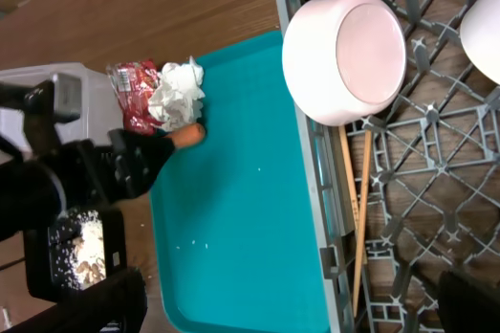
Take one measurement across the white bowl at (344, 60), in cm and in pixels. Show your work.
Real size ≈ 10.7 cm
Edges: (283, 62), (405, 62)
Apparent size = 405 − 283 = 122 px
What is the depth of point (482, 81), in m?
0.302
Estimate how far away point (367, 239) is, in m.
0.351
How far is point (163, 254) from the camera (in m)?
0.504
